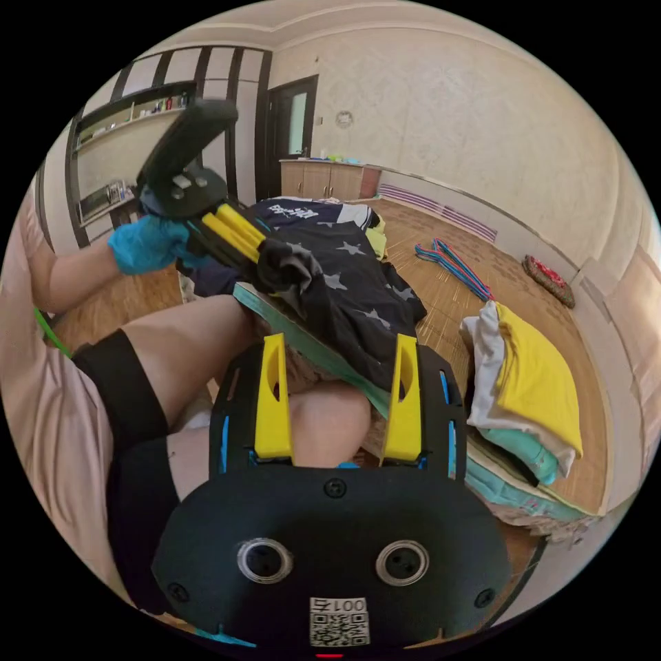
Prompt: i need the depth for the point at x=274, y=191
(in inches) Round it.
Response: Depth: 96 inches.

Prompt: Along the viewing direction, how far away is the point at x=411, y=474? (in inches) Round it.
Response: The point at x=411, y=474 sits about 2 inches away.

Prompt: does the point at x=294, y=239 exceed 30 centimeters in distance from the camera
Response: Yes.

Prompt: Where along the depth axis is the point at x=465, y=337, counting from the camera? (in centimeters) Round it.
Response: Estimated at 39 centimeters.

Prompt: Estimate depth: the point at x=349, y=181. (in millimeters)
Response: Its depth is about 1463 millimeters.

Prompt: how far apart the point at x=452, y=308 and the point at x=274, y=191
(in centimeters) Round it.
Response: roughly 320 centimeters

